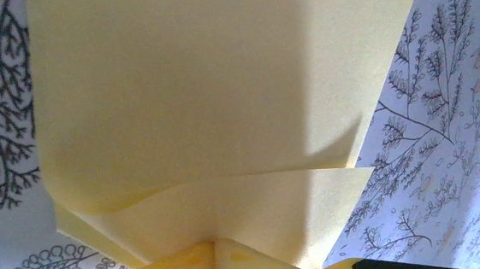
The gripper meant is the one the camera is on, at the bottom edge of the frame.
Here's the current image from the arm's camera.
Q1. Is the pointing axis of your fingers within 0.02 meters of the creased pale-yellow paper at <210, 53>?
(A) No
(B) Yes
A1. (A)

